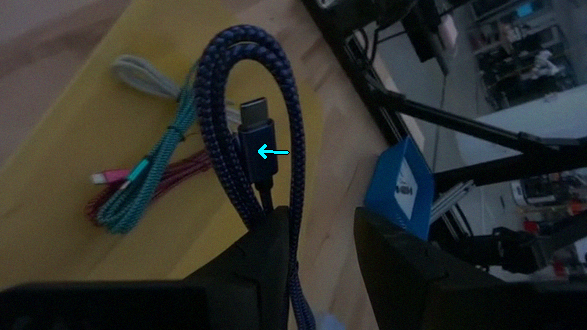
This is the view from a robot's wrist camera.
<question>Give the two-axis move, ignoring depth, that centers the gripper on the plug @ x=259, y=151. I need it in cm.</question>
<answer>left: 2.1 / up: 2.9</answer>
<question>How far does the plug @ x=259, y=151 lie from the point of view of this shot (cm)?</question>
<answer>8.9</answer>
